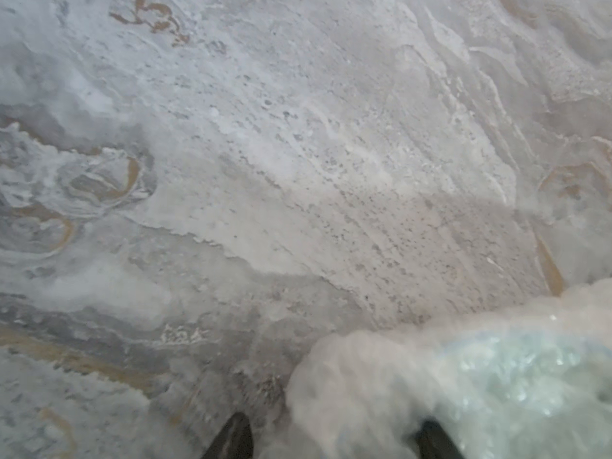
What's the distance to point (71, 124) from the camera position, in cm? A rough figure will do.
12

Camera distance of point (335, 239), in cm? A rough figure will do.
13

So how far away from us is point (491, 75) in this picture, in cm? A rough figure will do.
16

Give me the direct distance from point (335, 239) to point (230, 384). Report lengths in cm. A rough figure will do.
6

From where this photo was taken, how far away is point (230, 384), in cm? A rough figure will do.
11

